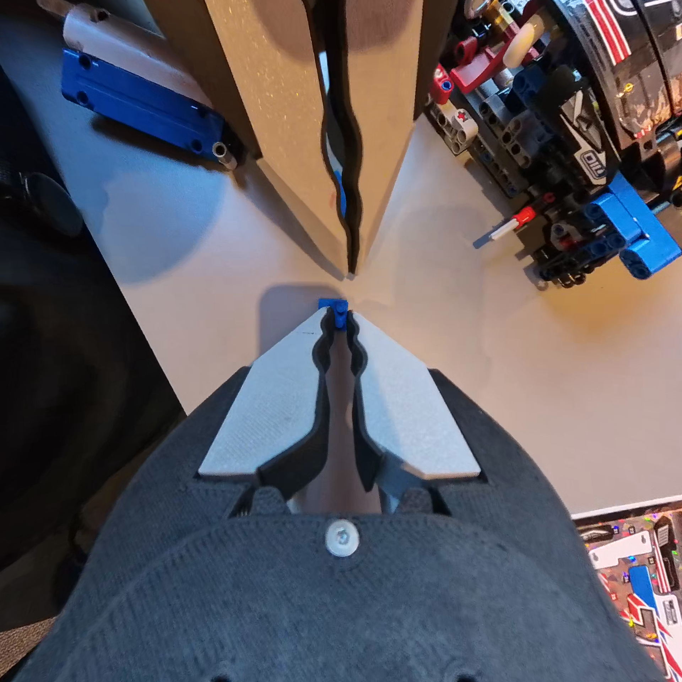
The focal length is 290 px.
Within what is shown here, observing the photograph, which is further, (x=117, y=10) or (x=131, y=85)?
(x=117, y=10)

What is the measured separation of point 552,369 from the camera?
0.161 metres

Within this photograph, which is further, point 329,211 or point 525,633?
point 329,211

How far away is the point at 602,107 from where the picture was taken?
10.7 cm

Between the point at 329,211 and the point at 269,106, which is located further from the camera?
the point at 329,211

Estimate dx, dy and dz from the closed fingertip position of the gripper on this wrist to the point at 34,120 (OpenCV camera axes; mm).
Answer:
(-181, -116, 16)

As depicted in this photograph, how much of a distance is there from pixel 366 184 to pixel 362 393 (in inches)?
3.19

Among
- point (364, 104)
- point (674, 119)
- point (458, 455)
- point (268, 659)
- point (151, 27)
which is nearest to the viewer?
point (268, 659)

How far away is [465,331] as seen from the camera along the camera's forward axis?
0.162 m

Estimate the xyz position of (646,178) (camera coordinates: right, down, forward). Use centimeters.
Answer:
(12.7, -6.8, 11.9)

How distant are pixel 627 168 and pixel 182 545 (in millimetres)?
194

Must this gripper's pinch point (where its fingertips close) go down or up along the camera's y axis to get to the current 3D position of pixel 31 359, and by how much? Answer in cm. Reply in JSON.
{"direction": "down", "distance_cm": 2.3}

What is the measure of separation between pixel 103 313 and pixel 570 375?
0.875 feet

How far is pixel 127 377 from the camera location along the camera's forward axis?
0.583 ft

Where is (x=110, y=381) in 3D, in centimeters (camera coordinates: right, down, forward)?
(-13.6, 2.4, 16.9)

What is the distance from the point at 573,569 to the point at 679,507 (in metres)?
0.184

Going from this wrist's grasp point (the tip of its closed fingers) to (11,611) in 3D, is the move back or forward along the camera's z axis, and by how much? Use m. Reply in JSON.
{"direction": "forward", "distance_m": 0.184}

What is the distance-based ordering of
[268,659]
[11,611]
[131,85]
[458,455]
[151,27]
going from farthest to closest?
[11,611] > [151,27] > [131,85] > [458,455] > [268,659]

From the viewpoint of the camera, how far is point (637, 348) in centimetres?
16.1

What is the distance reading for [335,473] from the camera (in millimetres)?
155

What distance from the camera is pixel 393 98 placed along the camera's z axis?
0.096 m

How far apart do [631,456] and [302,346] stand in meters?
0.191

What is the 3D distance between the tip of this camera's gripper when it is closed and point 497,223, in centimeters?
10.7

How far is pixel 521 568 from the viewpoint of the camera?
4.6 cm

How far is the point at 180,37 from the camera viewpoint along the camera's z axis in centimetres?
7.4

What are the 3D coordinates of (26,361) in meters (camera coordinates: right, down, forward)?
(-0.147, 0.010, 0.133)

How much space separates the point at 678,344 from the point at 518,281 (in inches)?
3.77
